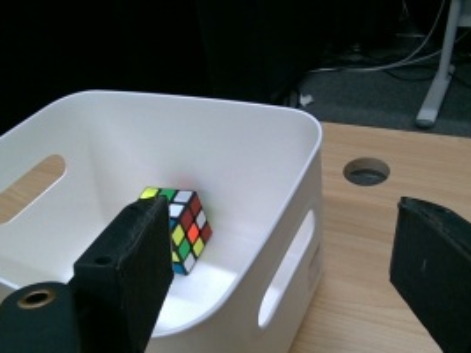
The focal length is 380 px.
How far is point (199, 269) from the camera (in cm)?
35.8
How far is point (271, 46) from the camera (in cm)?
155.0
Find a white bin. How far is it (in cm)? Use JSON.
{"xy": [229, 150], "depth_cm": 31.5}
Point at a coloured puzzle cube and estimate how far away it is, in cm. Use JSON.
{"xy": [190, 230], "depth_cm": 34.5}
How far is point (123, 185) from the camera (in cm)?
40.4
